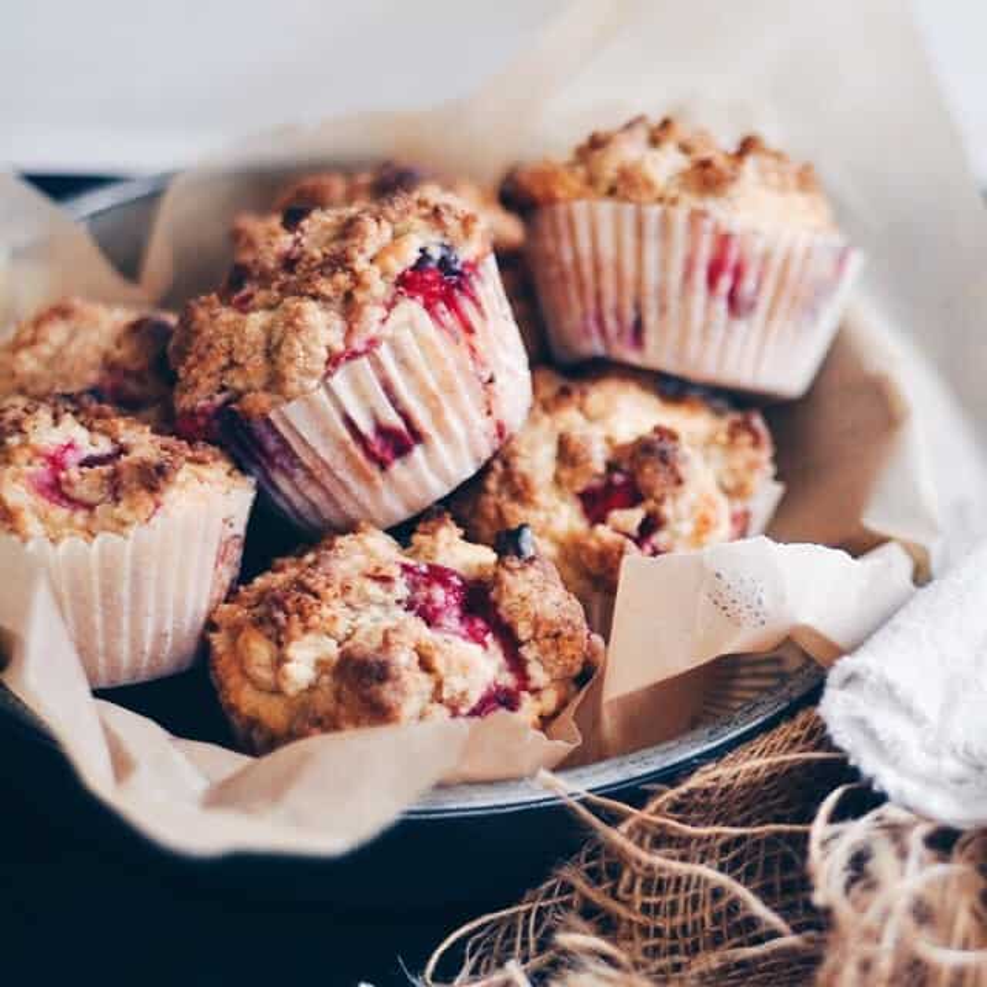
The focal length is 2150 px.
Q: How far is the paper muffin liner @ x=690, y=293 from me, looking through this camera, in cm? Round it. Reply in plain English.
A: Along the camera's viewing axis, the paper muffin liner @ x=690, y=293 is 46 centimeters out.
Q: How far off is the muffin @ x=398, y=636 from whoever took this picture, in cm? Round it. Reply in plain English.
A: Along the camera's viewing axis, the muffin @ x=398, y=636 is 39 centimeters out.
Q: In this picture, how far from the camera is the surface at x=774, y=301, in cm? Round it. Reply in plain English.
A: The distance between the camera and the surface at x=774, y=301 comes out to 47 centimeters.
